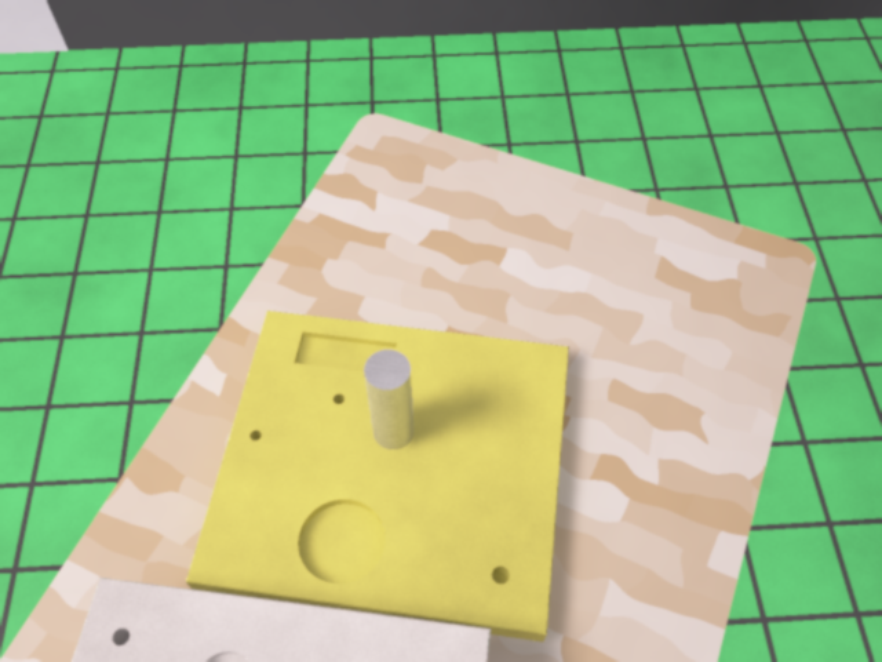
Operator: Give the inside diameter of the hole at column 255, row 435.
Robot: ~0.5 cm
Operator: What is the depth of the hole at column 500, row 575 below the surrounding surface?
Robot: ~0.8 cm
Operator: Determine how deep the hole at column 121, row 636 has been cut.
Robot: ~1.0 cm
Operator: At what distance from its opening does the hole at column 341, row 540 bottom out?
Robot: ~0.6 cm
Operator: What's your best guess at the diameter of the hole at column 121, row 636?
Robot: ~0.6 cm
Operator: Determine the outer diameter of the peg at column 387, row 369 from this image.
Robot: ~1.8 cm
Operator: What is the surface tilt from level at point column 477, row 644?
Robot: ~0 degrees
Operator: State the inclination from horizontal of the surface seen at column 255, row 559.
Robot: ~0 degrees
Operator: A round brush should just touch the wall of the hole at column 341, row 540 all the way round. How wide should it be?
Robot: ~3.6 cm
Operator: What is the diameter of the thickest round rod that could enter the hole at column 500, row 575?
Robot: ~0.7 cm
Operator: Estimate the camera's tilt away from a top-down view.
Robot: ~33 degrees
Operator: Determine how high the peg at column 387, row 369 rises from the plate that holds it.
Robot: ~5.4 cm
